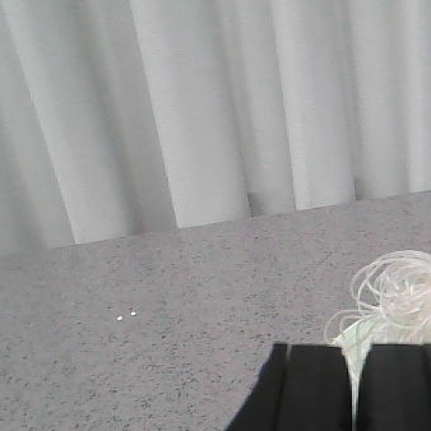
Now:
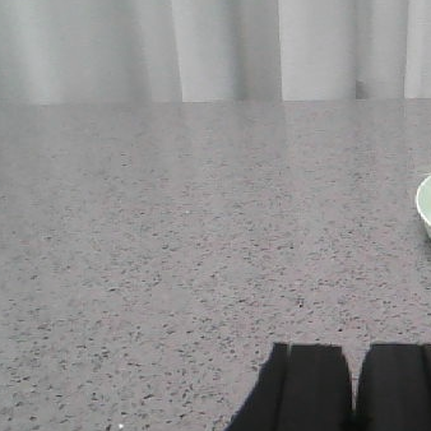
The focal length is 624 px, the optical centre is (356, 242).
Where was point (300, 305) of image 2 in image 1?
out of view
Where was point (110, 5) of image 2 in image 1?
out of view
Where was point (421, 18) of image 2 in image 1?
[301, 141]
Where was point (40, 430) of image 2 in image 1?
out of view
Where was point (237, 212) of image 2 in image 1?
[146, 414]
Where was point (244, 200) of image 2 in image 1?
[151, 395]
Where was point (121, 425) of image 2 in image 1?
out of view
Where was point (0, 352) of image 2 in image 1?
out of view
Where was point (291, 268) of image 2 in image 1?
out of view
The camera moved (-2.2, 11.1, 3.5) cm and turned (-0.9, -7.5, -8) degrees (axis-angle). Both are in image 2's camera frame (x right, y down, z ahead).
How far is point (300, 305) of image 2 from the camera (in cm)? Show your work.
In image 1: out of view, so can't triangulate
Depth ≈ 29.7 cm
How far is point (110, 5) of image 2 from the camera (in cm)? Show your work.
In image 1: out of view, so can't triangulate
Depth ≈ 70.0 cm
